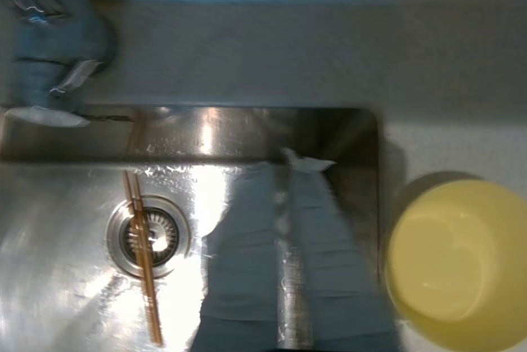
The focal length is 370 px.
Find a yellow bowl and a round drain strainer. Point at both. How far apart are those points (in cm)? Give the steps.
Yellow bowl: pixel (472, 264), depth ≈ 30.9 cm
Round drain strainer: pixel (168, 233), depth ≈ 52.5 cm
Offset across the image ≈ 30.4 cm
Depth offset = 52.5 - 30.9 = 21.6 cm
Total distance = √(offset across the image² + depth offset²) = √(30.4² + 21.6²) = 37.3 cm
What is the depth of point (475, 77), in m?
0.324
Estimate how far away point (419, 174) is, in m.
0.317
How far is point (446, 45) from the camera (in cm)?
32.6
